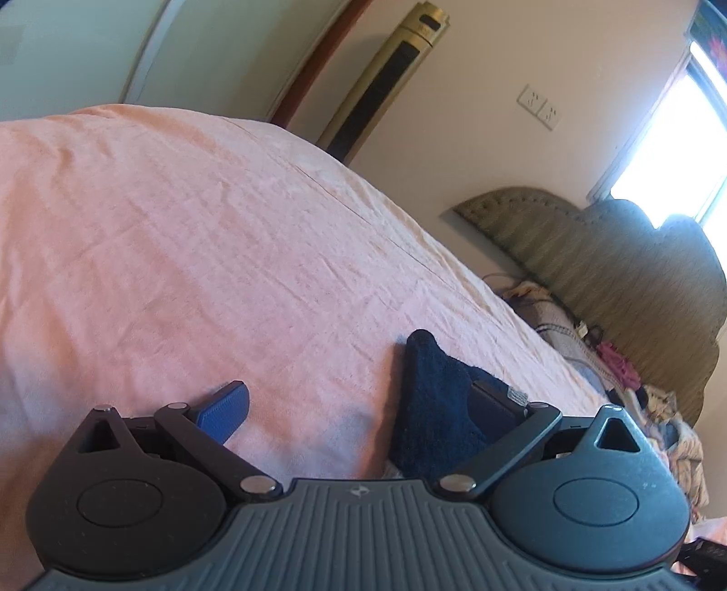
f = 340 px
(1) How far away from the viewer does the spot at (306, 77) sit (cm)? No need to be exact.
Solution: 106 cm
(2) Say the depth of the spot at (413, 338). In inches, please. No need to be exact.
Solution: 10 in
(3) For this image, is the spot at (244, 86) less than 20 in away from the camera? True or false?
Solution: false
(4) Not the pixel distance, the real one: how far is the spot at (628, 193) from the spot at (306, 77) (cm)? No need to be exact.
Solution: 135 cm
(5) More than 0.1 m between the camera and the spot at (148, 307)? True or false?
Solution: true
